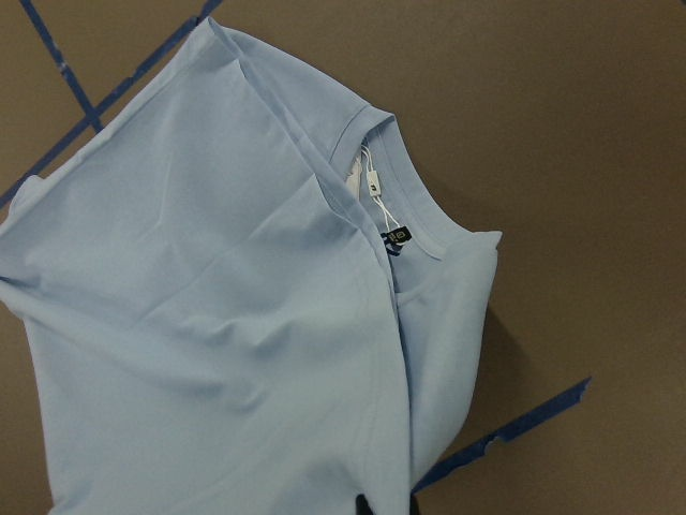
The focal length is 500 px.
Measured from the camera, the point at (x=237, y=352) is 361 mm away.
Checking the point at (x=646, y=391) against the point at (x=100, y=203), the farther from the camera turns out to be the point at (x=100, y=203).
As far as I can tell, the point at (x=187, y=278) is 379 mm from the camera.
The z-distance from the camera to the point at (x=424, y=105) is 350 mm.
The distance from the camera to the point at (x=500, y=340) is 328 mm.
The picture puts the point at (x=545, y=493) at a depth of 319 mm.
